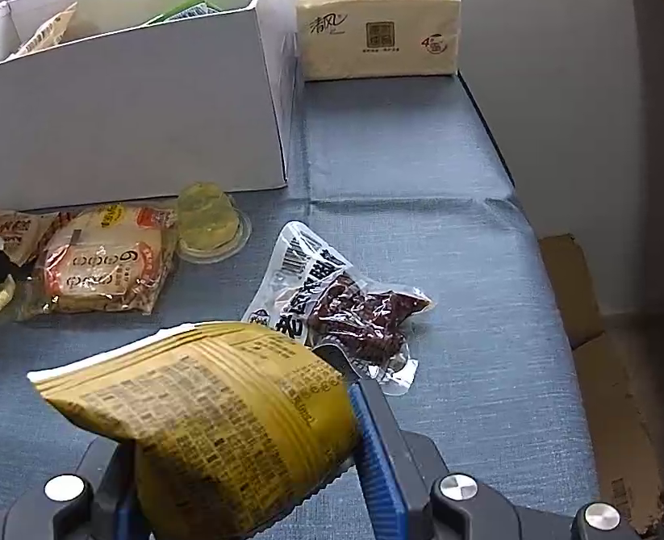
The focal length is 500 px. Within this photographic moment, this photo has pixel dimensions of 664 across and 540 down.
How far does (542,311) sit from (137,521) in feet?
0.730

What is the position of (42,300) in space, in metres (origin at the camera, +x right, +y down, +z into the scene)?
(-0.166, 0.018, 0.251)

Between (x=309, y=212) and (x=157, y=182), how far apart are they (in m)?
0.102

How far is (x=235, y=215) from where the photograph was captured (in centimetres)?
28.1

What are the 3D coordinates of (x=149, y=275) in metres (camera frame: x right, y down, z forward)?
(-0.098, 0.003, 0.254)

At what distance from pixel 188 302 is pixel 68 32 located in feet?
1.119

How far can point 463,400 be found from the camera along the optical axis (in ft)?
0.698

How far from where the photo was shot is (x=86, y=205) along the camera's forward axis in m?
0.318

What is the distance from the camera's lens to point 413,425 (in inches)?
8.13

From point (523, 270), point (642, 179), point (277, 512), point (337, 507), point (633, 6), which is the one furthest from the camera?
point (642, 179)

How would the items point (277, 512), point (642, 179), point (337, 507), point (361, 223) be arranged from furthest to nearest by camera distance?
point (642, 179), point (361, 223), point (337, 507), point (277, 512)

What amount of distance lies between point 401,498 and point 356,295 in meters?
0.161

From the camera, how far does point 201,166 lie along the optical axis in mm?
297

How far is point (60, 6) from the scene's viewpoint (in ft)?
1.247

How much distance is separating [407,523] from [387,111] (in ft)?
1.110

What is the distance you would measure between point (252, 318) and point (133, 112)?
0.140 m

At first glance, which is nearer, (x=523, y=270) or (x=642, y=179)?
(x=523, y=270)

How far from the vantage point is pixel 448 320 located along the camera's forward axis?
9.52 inches

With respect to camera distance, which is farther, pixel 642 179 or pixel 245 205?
pixel 642 179

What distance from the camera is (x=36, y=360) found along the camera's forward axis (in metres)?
0.232

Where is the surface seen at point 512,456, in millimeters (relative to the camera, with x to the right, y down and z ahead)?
(80, 79, 194)

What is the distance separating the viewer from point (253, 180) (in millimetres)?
307

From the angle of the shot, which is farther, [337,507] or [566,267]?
[566,267]
